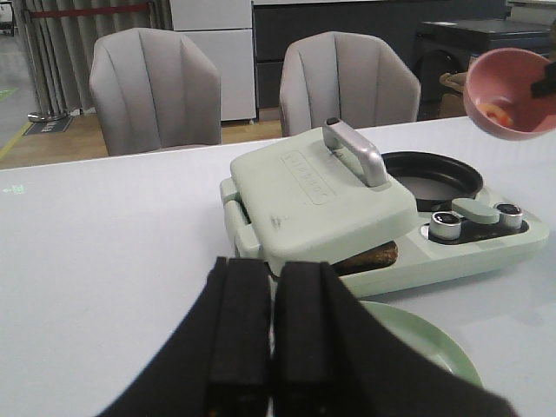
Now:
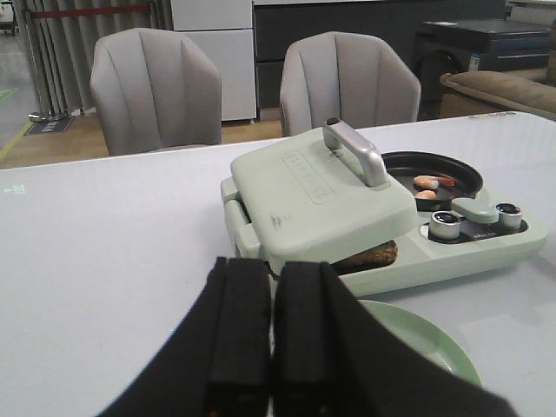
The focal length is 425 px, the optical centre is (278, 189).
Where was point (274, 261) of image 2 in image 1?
[274, 261]
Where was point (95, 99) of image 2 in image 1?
[94, 99]
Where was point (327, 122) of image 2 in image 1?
[326, 122]
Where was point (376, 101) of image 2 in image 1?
[376, 101]
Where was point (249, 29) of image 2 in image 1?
[249, 28]
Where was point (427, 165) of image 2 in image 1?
[427, 165]
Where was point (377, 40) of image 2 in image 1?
[377, 40]
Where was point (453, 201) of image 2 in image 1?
[453, 201]
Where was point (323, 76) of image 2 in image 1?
[323, 76]
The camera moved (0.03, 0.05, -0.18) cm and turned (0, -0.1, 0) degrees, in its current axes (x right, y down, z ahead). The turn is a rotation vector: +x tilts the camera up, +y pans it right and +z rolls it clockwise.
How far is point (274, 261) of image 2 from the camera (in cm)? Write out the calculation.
Same point in image 1: (274, 261)
Lens distortion: small
Corrected for the turn = (274, 261) rotated by (0, 0.1, 0) degrees = (275, 261)
Disparity in x = 275 - 274 = 1 px, too small to triangulate
Estimated depth ≈ 41.9 cm
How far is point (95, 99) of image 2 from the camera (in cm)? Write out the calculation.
Same point in image 1: (94, 99)
Lens distortion: small
Corrected for the turn = (94, 99) rotated by (0, 0.1, 0) degrees = (95, 99)
Disparity in x = 95 - 95 = 0 px, too small to triangulate
Estimated depth ≈ 152.6 cm
